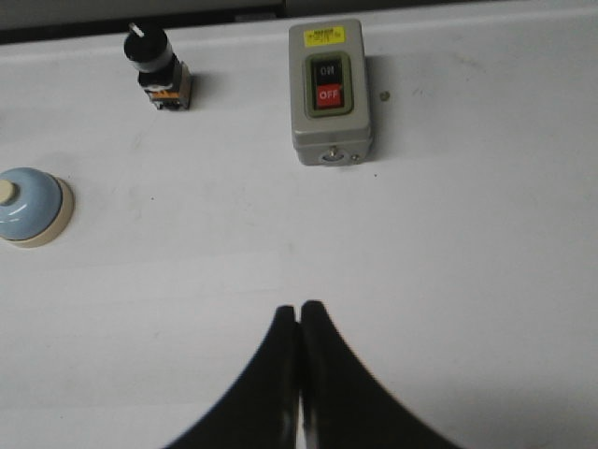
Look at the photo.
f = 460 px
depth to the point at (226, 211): 15 inches.
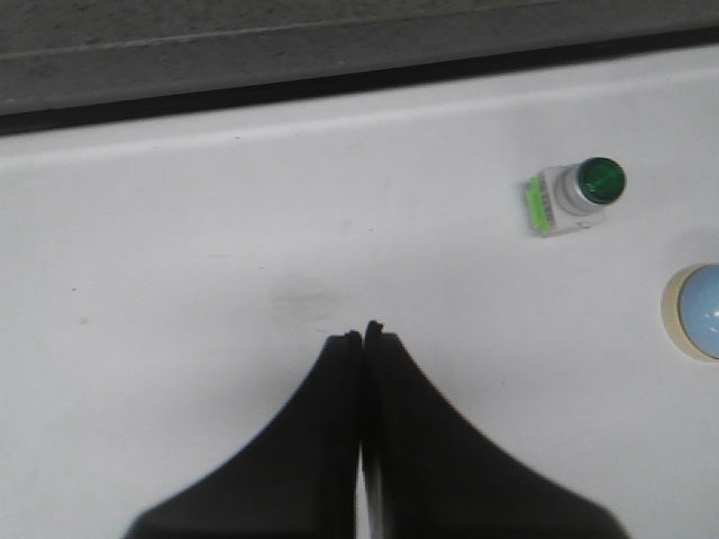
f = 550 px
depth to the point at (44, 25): 10 inches.
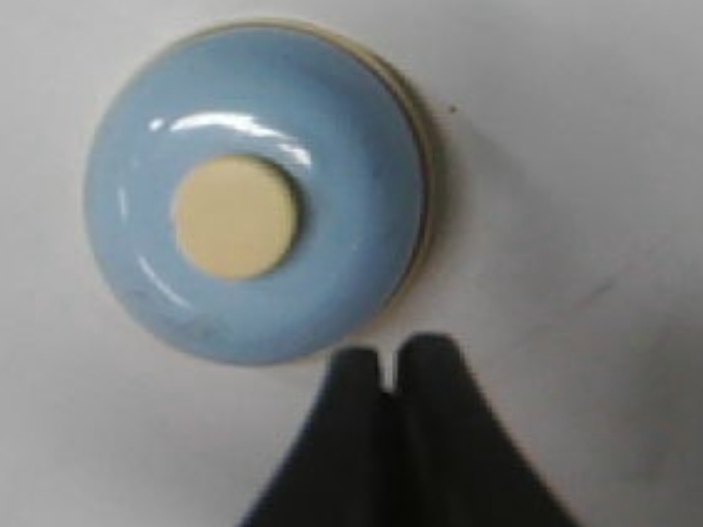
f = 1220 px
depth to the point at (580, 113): 9 inches.
